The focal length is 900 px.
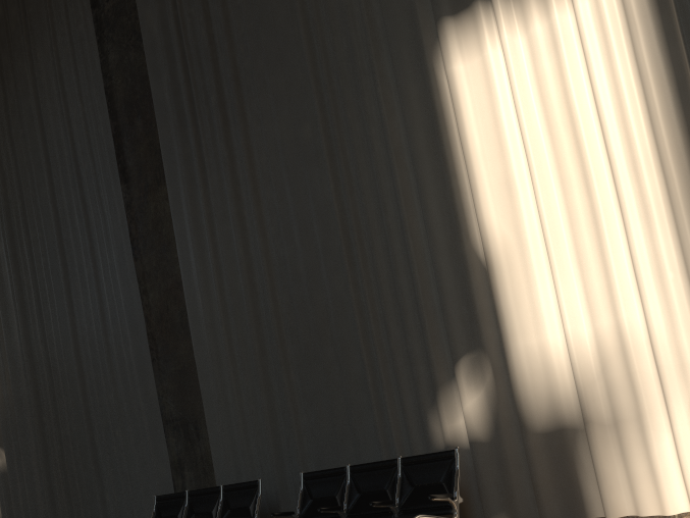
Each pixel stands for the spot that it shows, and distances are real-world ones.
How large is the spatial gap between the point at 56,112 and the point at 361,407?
659 cm

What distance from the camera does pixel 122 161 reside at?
11.6 m

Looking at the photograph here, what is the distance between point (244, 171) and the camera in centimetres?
982

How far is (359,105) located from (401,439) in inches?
125

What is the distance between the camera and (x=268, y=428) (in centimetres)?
939

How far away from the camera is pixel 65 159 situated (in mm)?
12299

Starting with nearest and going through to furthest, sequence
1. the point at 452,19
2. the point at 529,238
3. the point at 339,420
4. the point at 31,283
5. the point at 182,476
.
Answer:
the point at 529,238, the point at 452,19, the point at 339,420, the point at 182,476, the point at 31,283

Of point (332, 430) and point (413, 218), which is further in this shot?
point (332, 430)

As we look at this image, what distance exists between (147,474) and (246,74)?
504cm

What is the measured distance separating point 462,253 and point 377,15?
96.5 inches

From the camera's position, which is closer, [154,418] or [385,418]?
[385,418]

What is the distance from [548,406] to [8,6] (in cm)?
1017

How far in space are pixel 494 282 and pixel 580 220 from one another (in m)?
0.88

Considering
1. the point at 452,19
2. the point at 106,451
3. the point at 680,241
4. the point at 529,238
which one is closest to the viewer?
the point at 680,241

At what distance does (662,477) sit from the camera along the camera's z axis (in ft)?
21.5

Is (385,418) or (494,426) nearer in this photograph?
(494,426)

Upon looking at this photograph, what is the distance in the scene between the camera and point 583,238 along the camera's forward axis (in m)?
7.06

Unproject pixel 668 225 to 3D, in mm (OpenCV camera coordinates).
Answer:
(2351, -233, 6643)

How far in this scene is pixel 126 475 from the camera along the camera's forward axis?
1131 centimetres

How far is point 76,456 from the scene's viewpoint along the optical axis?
1213cm

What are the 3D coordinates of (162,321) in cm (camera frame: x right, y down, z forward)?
(-227, 78, 1105)

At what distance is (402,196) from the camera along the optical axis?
8238 millimetres

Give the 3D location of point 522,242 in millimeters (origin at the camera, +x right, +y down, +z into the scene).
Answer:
(1448, -130, 7414)
